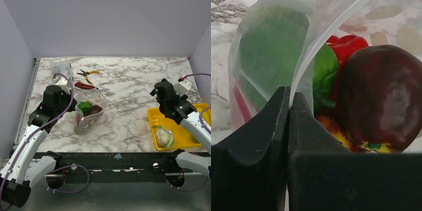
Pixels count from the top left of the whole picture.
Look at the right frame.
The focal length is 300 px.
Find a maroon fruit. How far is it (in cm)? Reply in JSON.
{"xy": [385, 95], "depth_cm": 21.3}
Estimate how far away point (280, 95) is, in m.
0.132
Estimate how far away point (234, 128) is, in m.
0.332
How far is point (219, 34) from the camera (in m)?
0.344
